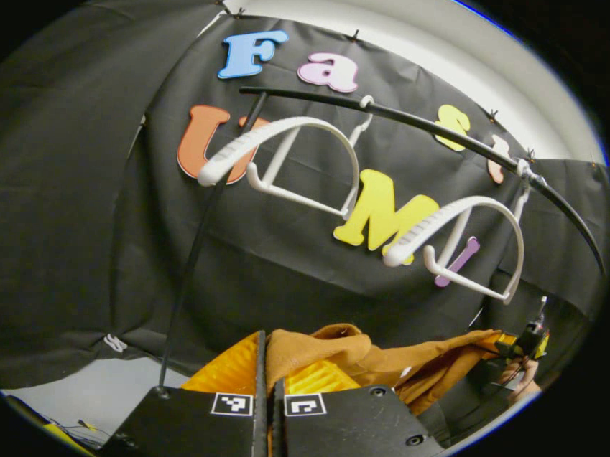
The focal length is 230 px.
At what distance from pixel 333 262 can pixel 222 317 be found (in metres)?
0.503

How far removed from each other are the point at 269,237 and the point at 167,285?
0.482 metres

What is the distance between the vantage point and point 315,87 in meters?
0.672

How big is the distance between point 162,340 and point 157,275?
42.6cm

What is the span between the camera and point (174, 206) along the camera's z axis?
678 mm

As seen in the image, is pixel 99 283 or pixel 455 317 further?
pixel 455 317

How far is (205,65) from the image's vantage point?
1.934ft

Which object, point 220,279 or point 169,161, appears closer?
point 169,161

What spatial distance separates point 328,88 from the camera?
677 mm

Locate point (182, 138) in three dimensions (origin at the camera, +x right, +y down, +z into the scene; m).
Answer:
(-0.394, -0.346, 0.631)

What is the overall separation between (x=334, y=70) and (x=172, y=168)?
0.714 m

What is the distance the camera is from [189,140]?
637 millimetres

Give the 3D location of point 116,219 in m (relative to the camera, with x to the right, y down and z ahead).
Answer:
(-0.694, -0.045, 0.646)

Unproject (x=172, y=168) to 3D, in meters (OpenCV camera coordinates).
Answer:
(-0.429, -0.232, 0.645)

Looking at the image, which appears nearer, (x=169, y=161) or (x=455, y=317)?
(x=169, y=161)

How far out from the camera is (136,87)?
1.532ft

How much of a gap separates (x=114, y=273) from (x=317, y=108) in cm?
105.0

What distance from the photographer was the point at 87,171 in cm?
45.2

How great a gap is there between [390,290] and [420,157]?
1.902 feet

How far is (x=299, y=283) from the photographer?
78.9 cm

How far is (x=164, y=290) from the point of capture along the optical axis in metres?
0.777
